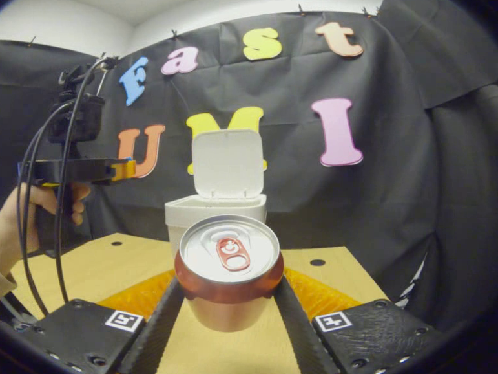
On screen, must the lid located at (227, 151) move down or up to reach the can located at (227, 257)?
Down
Would the lid located at (227, 151) turn out narrow enough for fingers spreading to 46 cm? Write 1 for yes and 0 for no.
1
The can located at (227, 257) is fixed in place. Closer to the camera or farther from it: which way does the lid located at (227, 151) have to go to reach it?
Closer
